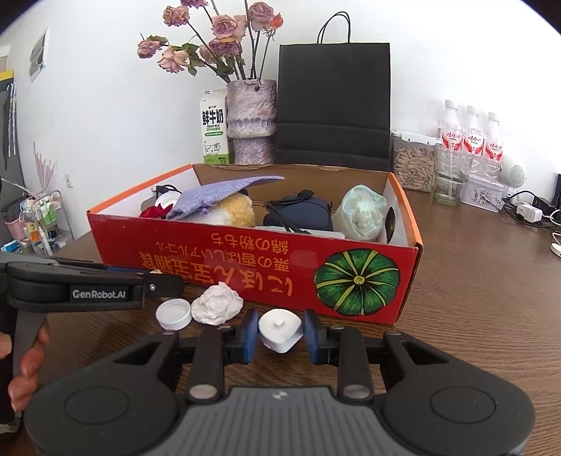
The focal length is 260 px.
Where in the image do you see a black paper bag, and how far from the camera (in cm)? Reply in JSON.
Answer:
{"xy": [333, 105], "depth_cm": 48.5}

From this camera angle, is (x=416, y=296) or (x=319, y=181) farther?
(x=319, y=181)

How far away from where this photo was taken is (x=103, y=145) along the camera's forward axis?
2.957 ft

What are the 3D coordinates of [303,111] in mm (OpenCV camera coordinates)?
(50, -312, 513)

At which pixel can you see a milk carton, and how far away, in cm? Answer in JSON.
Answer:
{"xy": [213, 132], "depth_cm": 62.0}

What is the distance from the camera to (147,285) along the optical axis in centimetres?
14.2

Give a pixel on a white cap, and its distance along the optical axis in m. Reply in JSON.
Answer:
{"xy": [174, 314], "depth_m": 0.191}

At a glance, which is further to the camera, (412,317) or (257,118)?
(257,118)

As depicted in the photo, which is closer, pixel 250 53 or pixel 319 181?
pixel 319 181

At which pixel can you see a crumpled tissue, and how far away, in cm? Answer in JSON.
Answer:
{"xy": [217, 304], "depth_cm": 19.0}

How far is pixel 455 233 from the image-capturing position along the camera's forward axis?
33.0cm

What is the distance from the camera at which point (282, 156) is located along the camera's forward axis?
57.5 centimetres

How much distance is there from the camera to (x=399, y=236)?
0.205 meters

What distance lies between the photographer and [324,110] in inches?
19.56

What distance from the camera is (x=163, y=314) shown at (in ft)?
0.627

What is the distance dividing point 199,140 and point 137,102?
34.3 cm

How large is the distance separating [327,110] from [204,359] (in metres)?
0.557

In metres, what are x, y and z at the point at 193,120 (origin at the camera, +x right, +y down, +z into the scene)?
(-0.280, -0.425, 0.722)

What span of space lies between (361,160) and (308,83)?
0.679 feet

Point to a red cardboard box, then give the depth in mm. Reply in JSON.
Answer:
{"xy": [245, 267], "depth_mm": 195}

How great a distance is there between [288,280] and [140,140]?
37.32 inches

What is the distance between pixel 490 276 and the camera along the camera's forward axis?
23.3cm
